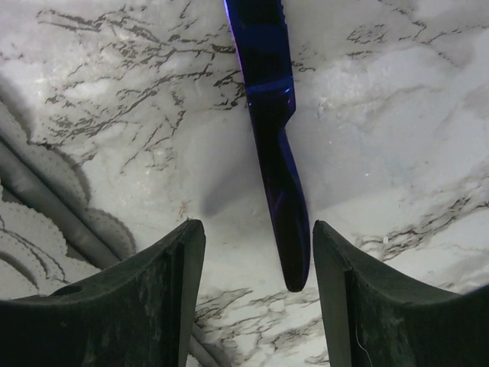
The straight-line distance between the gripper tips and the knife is 8.3 centimeters.
